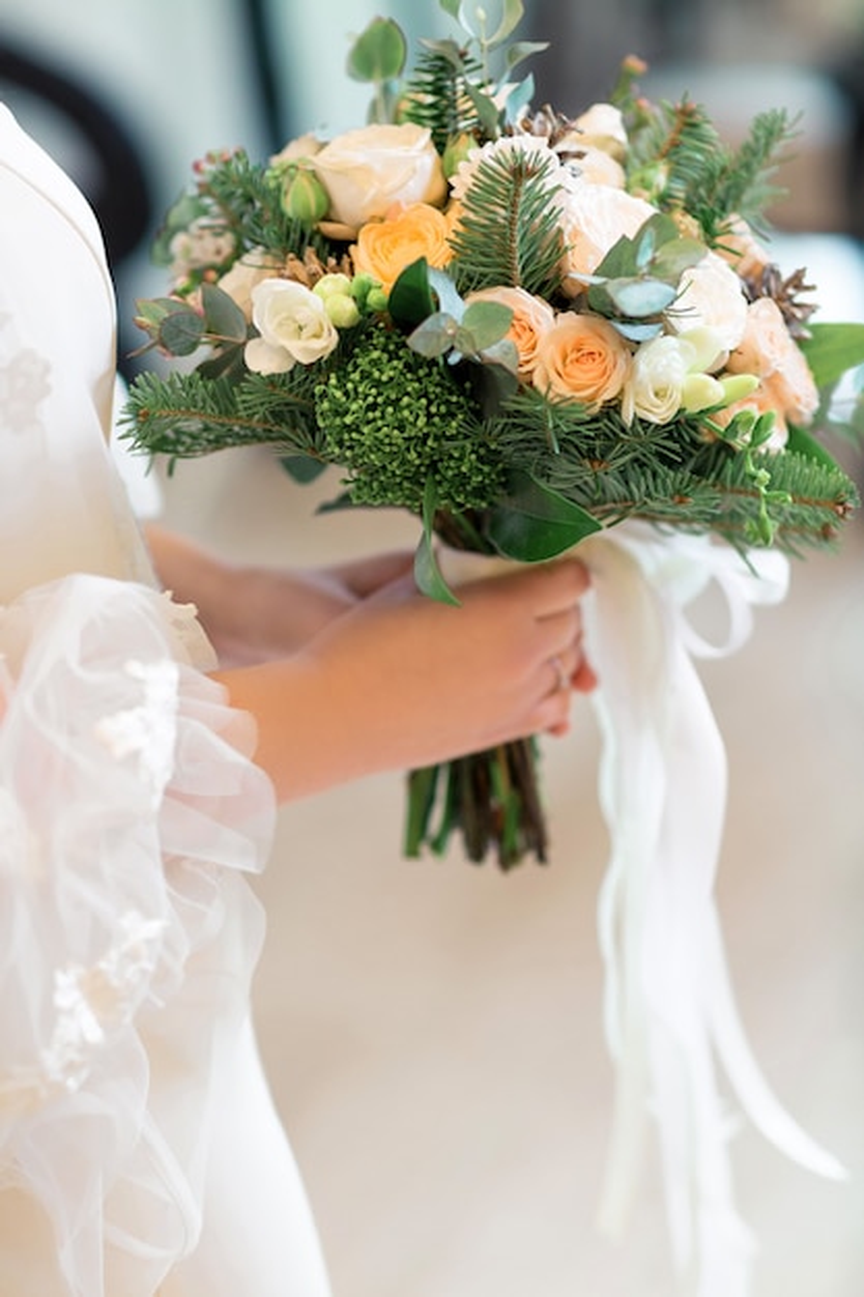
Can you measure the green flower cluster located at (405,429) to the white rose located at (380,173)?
13.5 cm
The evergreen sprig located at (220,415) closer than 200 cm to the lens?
yes
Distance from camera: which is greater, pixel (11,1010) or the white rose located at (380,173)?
the white rose located at (380,173)
